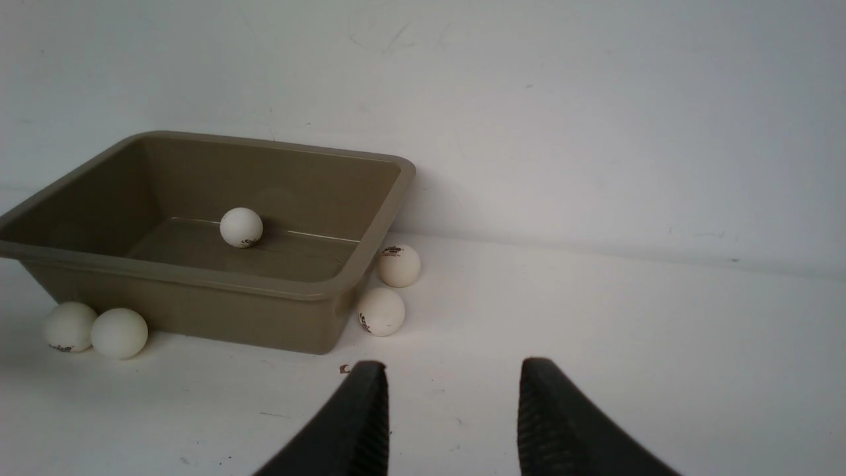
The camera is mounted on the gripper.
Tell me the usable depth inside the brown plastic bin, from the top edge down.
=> 97 mm.
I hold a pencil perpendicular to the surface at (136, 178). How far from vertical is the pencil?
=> 85 deg.
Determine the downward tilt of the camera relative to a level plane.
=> 32 deg.
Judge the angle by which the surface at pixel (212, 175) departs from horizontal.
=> 90 deg.
